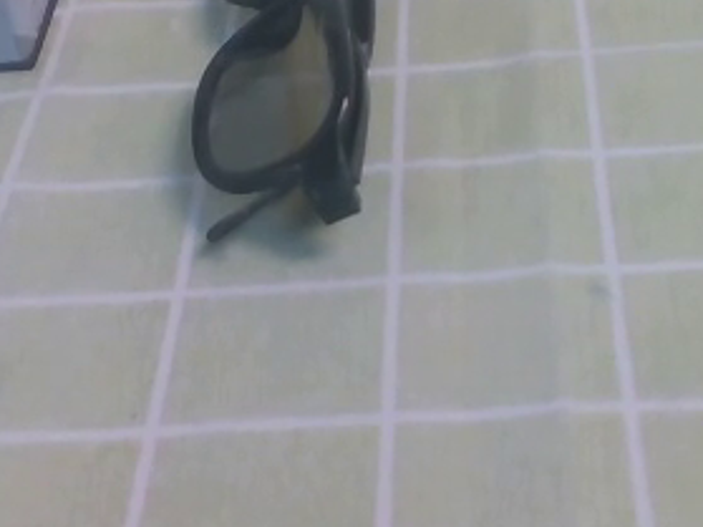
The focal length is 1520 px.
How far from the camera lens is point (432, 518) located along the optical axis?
28.4cm

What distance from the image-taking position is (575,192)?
34.5cm

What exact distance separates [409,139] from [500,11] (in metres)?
0.056

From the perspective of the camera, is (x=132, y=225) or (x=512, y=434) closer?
(x=512, y=434)

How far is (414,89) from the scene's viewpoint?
382 mm

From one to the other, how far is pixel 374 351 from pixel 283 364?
0.019 meters

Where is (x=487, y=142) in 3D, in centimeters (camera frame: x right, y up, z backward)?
(3.2, 2.9, -36.2)

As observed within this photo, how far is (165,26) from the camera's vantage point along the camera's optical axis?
0.423m

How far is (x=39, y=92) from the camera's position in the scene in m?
0.408

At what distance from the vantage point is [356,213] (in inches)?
13.65

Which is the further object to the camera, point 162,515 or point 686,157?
point 686,157

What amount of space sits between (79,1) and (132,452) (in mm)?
176

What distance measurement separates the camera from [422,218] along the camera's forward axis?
34.7 cm

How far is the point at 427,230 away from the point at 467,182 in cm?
1.8

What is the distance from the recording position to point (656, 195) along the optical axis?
34.0 centimetres

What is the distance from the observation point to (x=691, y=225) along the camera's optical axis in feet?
1.085

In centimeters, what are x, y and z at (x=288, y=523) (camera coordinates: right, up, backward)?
(-1.2, -4.8, -28.9)

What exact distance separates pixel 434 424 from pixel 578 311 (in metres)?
0.041

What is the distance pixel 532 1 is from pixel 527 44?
0.019 meters

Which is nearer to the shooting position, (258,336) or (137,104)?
(258,336)

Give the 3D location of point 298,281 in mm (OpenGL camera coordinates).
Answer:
(-12, -4, -338)
